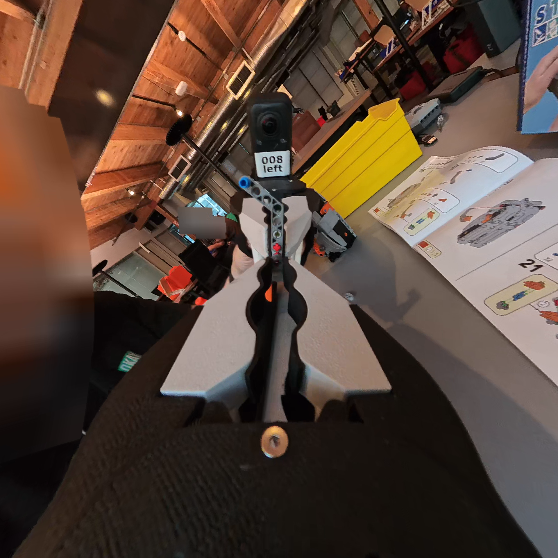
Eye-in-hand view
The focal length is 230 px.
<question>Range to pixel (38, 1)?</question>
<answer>Looks like 80.8 inches.</answer>
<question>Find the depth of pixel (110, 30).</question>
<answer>Estimated at 89.1 inches.</answer>
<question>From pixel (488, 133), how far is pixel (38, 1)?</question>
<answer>Roughly 145.8 inches.</answer>
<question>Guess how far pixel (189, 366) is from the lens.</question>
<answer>About 2.8 inches from the camera.</answer>
